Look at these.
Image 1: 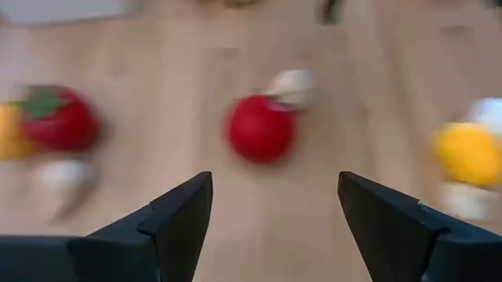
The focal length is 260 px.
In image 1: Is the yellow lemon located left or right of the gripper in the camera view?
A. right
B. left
A.
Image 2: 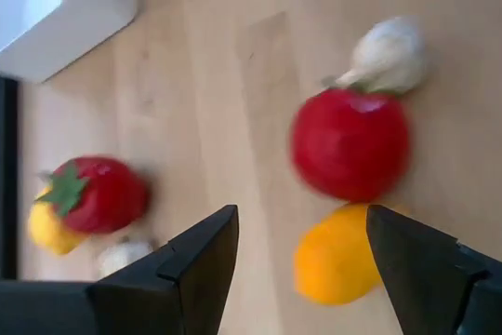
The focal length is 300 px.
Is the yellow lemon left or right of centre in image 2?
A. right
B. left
B.
